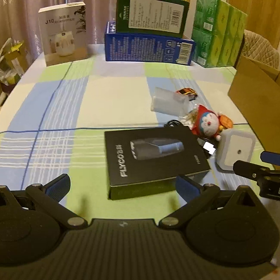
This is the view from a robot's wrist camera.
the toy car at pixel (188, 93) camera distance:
13.2 inches.
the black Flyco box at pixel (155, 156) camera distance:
7.5 inches.
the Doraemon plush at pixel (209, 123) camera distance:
9.4 inches.
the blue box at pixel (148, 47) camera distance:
16.5 inches.
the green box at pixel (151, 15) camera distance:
13.5 inches.
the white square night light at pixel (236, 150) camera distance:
8.7 inches.
